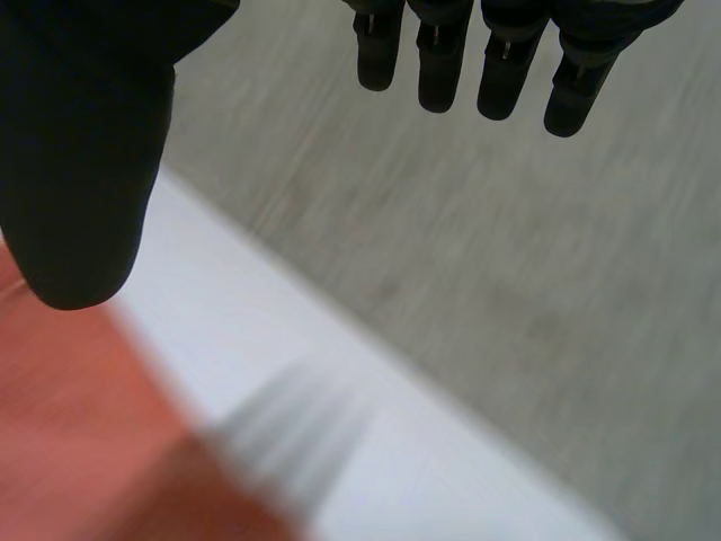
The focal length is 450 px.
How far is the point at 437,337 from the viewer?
599 mm

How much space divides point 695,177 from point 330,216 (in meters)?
0.441

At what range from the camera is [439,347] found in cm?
60.0

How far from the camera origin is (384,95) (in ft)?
1.867

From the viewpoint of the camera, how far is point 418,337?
0.605m

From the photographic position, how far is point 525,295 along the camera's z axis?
566 millimetres

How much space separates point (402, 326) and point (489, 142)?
0.862ft

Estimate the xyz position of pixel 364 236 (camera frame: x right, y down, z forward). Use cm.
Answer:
(1.1, -4.2, 60.5)

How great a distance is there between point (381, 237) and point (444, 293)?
11.2 centimetres

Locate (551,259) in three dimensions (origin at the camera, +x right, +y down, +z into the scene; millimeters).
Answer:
(242, -9, 550)

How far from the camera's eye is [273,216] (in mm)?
643

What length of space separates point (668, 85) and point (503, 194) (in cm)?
21.2

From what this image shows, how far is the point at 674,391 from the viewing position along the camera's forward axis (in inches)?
21.68

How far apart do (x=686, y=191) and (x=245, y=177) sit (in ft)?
1.850

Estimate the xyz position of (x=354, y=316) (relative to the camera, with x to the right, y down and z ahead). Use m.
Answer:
(-0.003, 0.070, 0.628)

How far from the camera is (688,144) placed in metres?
0.501

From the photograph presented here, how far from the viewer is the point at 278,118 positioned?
61.8 cm

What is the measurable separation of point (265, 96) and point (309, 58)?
3.19 inches
